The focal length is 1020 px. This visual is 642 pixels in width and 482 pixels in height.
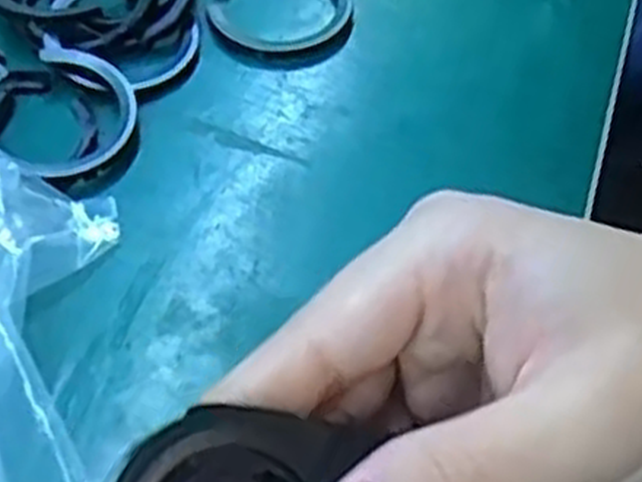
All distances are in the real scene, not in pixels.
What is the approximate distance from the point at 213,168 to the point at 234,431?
0.465 ft

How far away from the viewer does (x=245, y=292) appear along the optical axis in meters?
0.290

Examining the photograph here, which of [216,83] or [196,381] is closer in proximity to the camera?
[196,381]

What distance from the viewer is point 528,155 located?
32.6 centimetres

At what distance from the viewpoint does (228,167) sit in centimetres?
31.6

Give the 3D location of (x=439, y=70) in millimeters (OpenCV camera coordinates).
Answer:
(40, -57, 342)

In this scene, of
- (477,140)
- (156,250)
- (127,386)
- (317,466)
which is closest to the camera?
(317,466)

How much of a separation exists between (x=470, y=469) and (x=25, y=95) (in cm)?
21.2

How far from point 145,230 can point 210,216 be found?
0.77 inches

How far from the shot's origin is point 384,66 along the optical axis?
34.2cm

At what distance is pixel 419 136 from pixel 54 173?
114 millimetres

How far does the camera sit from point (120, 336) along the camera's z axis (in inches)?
11.01

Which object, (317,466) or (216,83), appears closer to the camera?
(317,466)

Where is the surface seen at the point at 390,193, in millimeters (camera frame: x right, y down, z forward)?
(21, -15, 314)

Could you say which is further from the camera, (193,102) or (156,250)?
(193,102)

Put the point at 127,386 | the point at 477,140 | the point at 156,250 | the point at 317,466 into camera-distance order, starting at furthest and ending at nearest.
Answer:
the point at 477,140 → the point at 156,250 → the point at 127,386 → the point at 317,466

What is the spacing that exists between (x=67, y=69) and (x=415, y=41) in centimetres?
11.6

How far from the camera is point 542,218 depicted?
216mm

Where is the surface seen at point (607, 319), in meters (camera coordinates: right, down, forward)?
(0.056, 0.015, 0.198)

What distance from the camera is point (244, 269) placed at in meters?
0.294

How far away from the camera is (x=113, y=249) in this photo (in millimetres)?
296

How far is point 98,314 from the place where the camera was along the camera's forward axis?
28.3 centimetres

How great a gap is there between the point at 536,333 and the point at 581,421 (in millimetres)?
21
